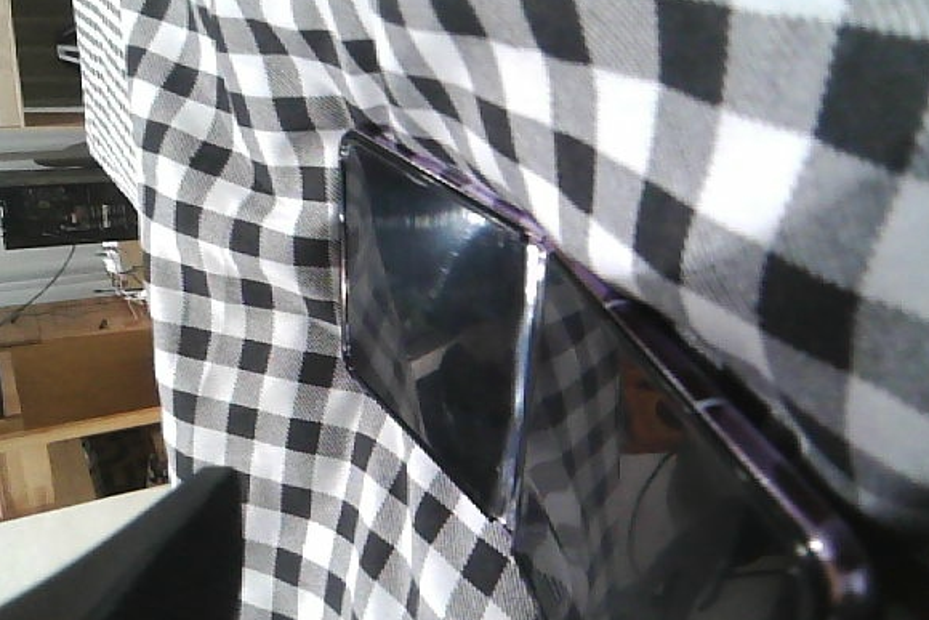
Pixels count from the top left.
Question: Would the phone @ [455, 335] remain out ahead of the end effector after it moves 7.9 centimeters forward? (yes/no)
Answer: No

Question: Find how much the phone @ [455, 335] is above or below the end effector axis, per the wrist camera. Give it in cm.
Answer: 0.7 centimeters up

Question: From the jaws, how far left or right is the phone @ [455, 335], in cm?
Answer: 0.7 centimeters left

